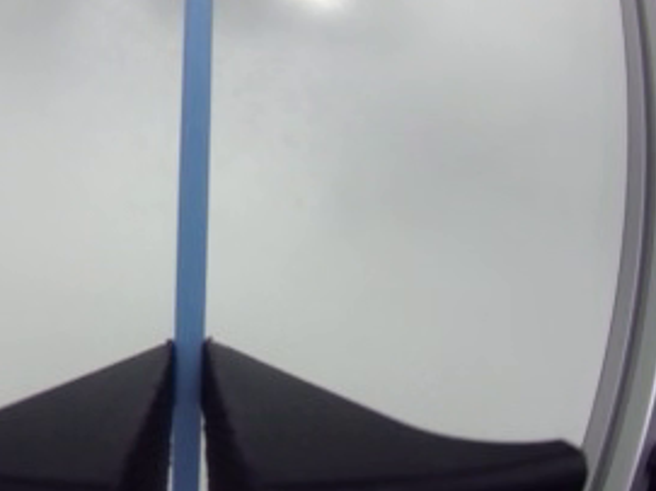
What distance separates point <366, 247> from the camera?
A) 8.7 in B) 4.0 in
A
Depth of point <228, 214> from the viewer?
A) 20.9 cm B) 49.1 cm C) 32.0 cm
A
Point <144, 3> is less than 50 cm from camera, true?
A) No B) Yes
B
